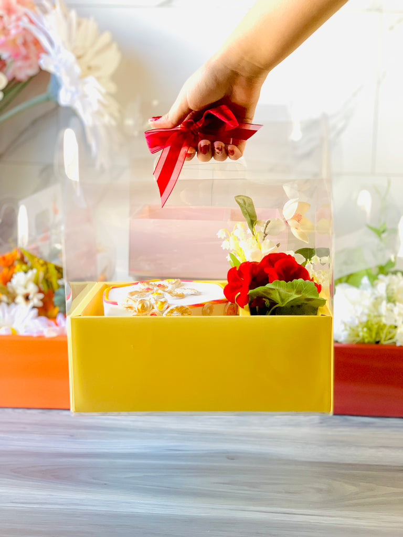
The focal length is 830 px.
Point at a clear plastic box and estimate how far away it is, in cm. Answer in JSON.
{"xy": [195, 251], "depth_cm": 88.1}
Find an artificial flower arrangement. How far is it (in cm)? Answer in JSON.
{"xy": [272, 266], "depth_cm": 78.6}
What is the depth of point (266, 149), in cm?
112.1
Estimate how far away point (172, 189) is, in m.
0.817
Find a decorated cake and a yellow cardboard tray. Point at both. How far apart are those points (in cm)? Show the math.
Decorated cake: at (166, 299), depth ~ 81.1 cm
Yellow cardboard tray: at (197, 362), depth ~ 75.3 cm
Offset across the image ~ 6.3 cm
Depth offset = 81.1 - 75.3 = 5.8 cm
Distance = sqrt(offset across the image**2 + depth offset**2) = sqrt(6.3**2 + 5.8**2) = 8.6 cm
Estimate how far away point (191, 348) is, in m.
0.750
